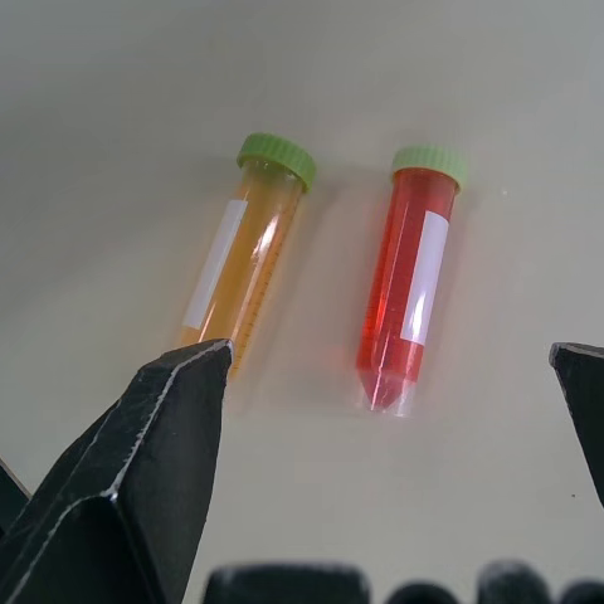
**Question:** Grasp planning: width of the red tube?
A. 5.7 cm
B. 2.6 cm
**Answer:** B

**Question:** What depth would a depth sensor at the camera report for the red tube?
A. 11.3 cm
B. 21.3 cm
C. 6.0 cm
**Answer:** B

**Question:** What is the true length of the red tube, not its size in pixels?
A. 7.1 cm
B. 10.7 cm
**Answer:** B

